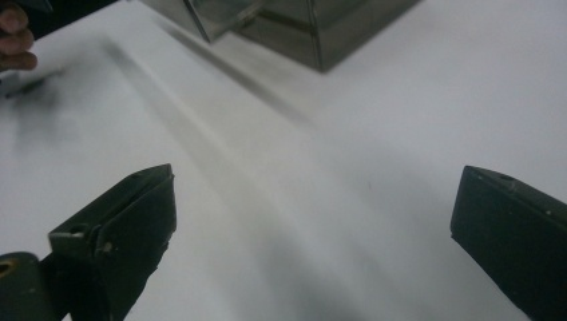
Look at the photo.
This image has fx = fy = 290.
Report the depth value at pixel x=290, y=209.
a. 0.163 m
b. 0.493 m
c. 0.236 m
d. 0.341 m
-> a
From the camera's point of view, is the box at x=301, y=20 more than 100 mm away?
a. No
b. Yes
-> b
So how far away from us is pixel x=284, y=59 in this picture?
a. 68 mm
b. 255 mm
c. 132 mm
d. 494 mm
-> b
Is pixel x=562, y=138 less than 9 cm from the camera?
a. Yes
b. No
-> b
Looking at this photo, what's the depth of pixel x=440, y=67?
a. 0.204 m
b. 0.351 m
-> a
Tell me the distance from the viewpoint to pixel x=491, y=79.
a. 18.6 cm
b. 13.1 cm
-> a
